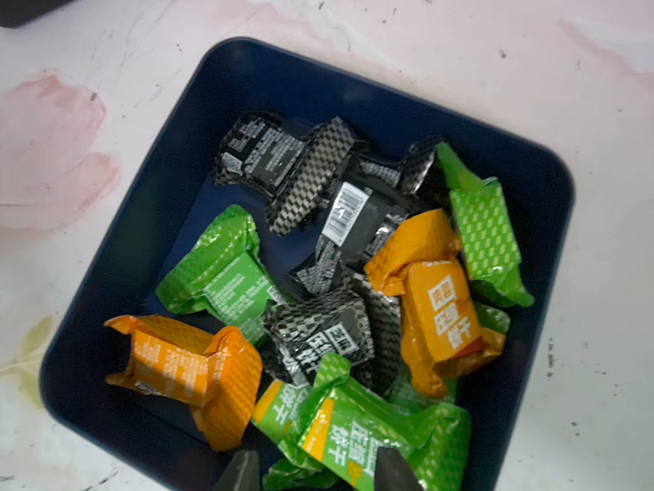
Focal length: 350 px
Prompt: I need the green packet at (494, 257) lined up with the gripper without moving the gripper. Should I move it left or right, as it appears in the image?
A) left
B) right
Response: A

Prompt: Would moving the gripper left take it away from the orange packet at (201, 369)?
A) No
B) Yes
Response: A

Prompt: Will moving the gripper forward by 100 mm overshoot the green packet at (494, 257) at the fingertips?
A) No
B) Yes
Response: B

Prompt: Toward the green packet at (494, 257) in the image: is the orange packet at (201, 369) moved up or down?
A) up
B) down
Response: A

